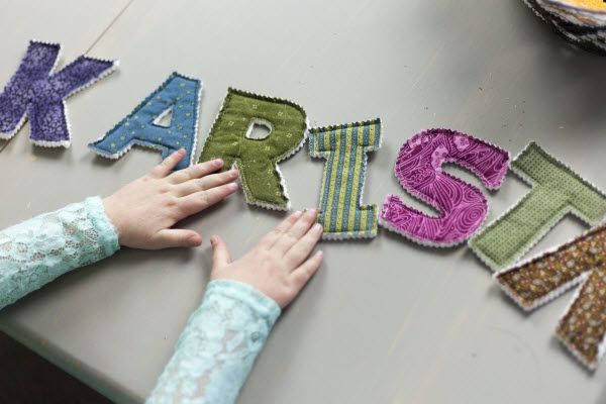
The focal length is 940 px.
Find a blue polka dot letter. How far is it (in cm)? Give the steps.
Location: (159, 122)
Edge pixels: (102, 156), (199, 98)
Size in the image = √((199 − 102)² + (156 − 98)²) = 113 px
Actual size ≈ 11.0 cm
Distance = focal length × actual size ÷ size in the image = 940 × 11.0 ÷ 113 = 91.5 cm
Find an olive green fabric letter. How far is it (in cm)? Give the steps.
Location: (257, 148)
Edge pixels: (246, 92), (270, 208)
Size in the image = √((270 − 246)² + (208 − 92)²) = 118 px
Actual size ≈ 11.2 cm
Distance = focal length × actual size ÷ size in the image = 940 × 11.2 ÷ 118 = 89.2 cm
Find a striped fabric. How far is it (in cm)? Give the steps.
Location: (345, 178)
Edge pixels: (344, 124), (345, 237)
Size in the image = √((345 − 344)² + (237 − 124)²) = 113 px
Actual size ≈ 10.4 cm
Distance = focal length × actual size ÷ size in the image = 940 × 10.4 ÷ 113 = 86.5 cm
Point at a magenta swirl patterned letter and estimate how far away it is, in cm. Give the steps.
Location: (443, 187)
Edge pixels: (405, 235), (479, 139)
Size in the image = √((479 − 405)² + (235 − 139)²) = 121 px
Actual size ≈ 10.9 cm
Distance = focal length × actual size ÷ size in the image = 940 × 10.9 ÷ 121 = 84.7 cm
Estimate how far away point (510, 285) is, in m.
0.80
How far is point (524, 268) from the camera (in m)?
0.80
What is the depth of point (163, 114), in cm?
92.7
